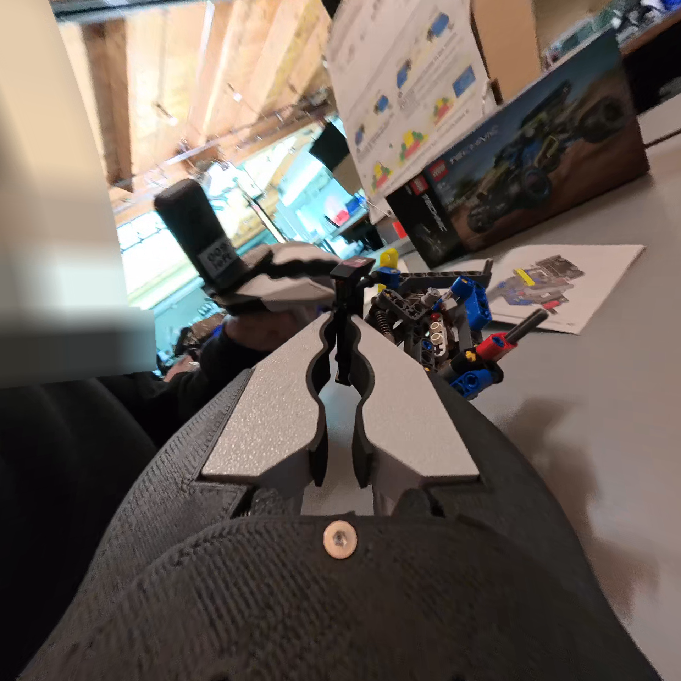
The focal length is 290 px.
(1) which is nearer, the point at (669, 613) or the point at (465, 239)
Solution: the point at (669, 613)
(2) please estimate depth for the point at (215, 319)
Write numbers in words.
Solution: one thousand eight hundred sixty-seven millimetres
(3) Give me the range from the camera to the point at (497, 387). Write numbers in words.
Solution: two hundred nine millimetres
(4) Let me know the depth of the point at (626, 644). Write numbers in words.
Solution: forty-two millimetres
(5) Guess how far the point at (203, 134) is from the lens. Write numbers in words.
Solution: four thousand seven hundred eight millimetres
(6) How much distance separates the camera from the point at (272, 225)? Write numbers in words.
Solution: four thousand nine hundred forty-four millimetres
